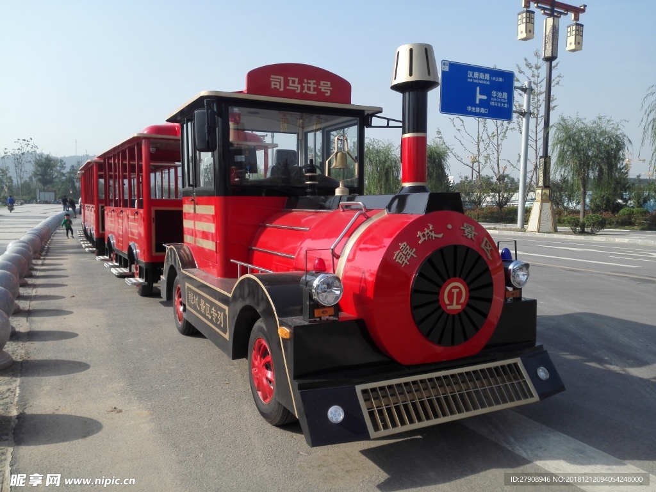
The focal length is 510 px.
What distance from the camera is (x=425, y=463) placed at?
3.07 meters

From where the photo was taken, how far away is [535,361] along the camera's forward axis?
11.5 feet

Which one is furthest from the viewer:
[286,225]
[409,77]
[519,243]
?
[519,243]

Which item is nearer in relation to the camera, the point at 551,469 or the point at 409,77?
the point at 551,469

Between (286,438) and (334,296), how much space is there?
1104 mm

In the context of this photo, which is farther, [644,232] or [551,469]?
[644,232]

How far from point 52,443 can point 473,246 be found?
3.02m

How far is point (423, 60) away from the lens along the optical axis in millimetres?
3590

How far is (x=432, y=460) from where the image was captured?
311 cm

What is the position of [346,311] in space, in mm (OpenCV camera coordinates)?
(117, 422, 3297)

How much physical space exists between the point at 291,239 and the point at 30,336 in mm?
3666

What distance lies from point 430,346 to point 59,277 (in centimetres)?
931

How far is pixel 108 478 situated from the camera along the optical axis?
293 centimetres

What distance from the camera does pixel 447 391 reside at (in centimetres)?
312

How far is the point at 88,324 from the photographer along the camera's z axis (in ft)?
21.3

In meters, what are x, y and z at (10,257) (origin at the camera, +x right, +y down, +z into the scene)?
(-5.21, 0.19, 8.41)

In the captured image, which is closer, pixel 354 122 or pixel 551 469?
pixel 551 469

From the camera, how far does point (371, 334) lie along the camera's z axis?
312cm

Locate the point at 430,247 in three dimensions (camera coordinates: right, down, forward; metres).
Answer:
(0.63, 0.01, 3.13)

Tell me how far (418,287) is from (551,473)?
4.27ft

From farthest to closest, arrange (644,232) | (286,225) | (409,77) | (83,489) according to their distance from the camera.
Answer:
(644,232) > (286,225) > (409,77) > (83,489)

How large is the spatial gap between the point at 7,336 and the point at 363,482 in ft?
12.2

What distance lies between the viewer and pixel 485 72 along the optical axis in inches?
706
